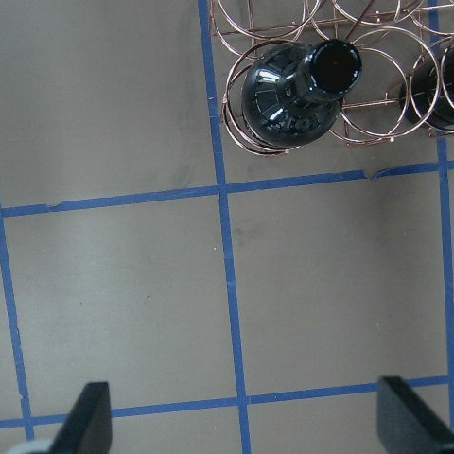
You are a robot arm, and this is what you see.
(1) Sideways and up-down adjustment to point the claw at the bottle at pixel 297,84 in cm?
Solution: 3.9 cm right, 13.2 cm up
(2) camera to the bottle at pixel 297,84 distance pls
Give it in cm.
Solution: 25.3 cm
